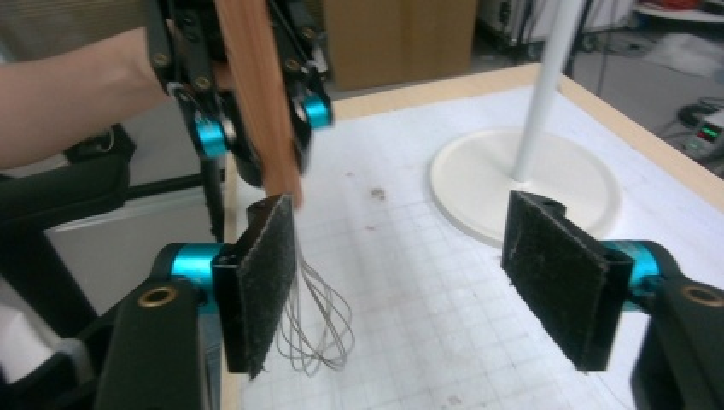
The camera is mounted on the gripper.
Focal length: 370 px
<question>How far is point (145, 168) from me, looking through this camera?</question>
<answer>It's 1604 millimetres away.</answer>
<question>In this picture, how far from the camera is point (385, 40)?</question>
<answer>Roughly 1800 millimetres from the viewpoint.</answer>
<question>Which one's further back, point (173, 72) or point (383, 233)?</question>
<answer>The farther one is point (383, 233).</answer>
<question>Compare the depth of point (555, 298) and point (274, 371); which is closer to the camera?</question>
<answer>Should be point (555, 298).</answer>
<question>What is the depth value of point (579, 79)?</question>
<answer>1810 millimetres from the camera.</answer>
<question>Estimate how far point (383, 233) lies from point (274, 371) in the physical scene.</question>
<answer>About 173 millimetres, straight-line.</answer>
